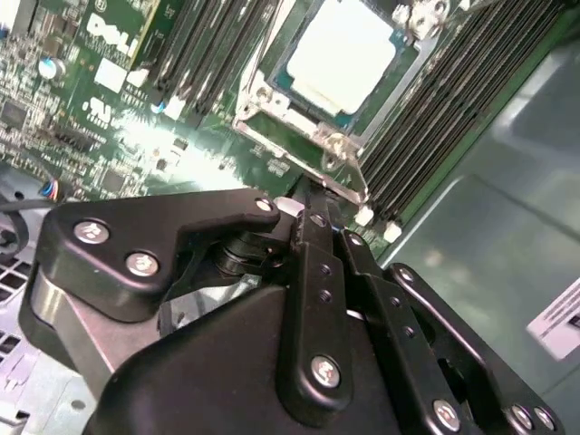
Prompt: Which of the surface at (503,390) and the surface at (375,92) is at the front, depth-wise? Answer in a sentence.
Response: I'd say the surface at (503,390).

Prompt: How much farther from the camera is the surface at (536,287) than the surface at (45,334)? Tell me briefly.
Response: Approximately 5.6 centimetres.

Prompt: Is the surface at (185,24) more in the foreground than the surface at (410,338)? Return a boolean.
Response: False

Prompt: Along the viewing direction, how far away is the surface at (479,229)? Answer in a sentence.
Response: The camera is 17.3 centimetres from the surface at (479,229).

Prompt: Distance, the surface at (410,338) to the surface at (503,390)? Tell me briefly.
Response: 2.9 centimetres

